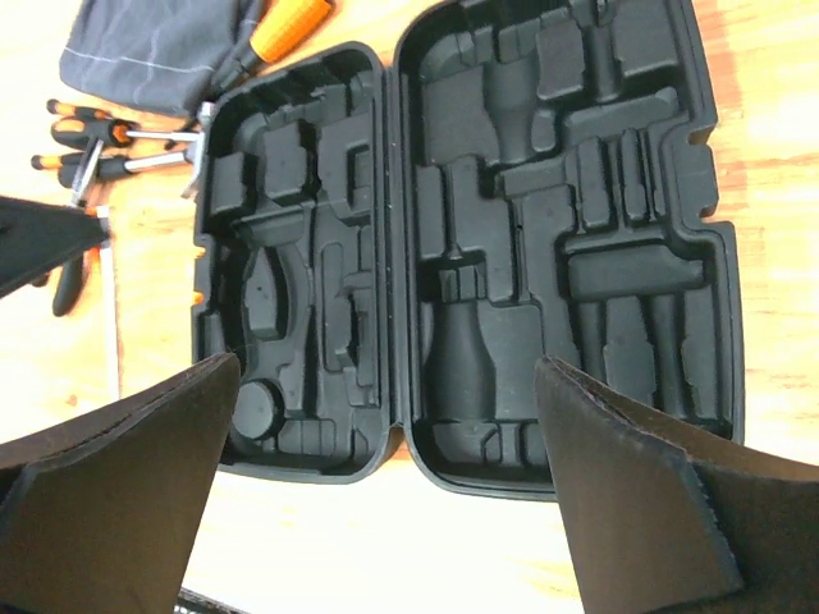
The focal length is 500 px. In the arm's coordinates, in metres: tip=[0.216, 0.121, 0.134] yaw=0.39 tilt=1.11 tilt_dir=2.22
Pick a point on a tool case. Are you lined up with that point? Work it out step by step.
Tool case: pixel (476, 207)
Going straight down, the gripper lands at: (495, 379)
Error right in the image: about -0.003 m
Error up in the image: about 0.085 m
Image right, in the arm's axes = (cos(yaw), sin(yaw)) = (cos(0.39), sin(0.39)) = (0.925, 0.380)
Image up, in the arm's axes = (-sin(yaw), cos(yaw)) = (-0.380, 0.925)
Move = error right * image right + error up * image up = -0.003 * (0.925, 0.380) + 0.085 * (-0.380, 0.925) = (-0.035, 0.077) m
Target = tip + move = (0.216, 0.121) + (-0.035, 0.077) = (0.181, 0.198) m
Length of the move = sqrt((-0.035)^2 + 0.077^2) = 0.085 m
Lined up (within 0.02 m)? 0.085 >= 0.02, so no
